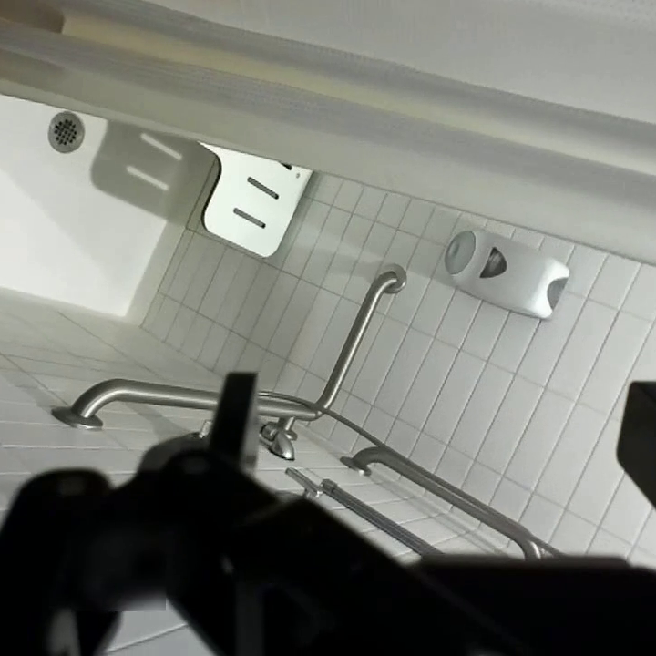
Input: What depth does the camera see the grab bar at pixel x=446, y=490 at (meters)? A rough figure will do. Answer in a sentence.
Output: The z-distance from the camera to the grab bar at pixel x=446, y=490 is 1.37 m.
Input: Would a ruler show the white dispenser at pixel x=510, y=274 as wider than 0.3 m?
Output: no
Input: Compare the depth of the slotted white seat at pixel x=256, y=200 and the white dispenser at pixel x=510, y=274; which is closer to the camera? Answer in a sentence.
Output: Of the two, the slotted white seat at pixel x=256, y=200 and the white dispenser at pixel x=510, y=274, the one nearest the camera is the white dispenser.
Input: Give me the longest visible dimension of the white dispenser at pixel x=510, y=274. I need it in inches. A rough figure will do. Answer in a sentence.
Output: The estimate for the length of the white dispenser at pixel x=510, y=274 is 11 in.
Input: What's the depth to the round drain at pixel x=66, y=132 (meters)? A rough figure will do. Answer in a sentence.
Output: Along the camera's viewing axis, the round drain at pixel x=66, y=132 is 1.73 m out.
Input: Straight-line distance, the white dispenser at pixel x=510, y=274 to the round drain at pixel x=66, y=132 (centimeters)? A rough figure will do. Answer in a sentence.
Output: Measured in 3D, the distance from the white dispenser at pixel x=510, y=274 to the round drain at pixel x=66, y=132 is 117 cm.
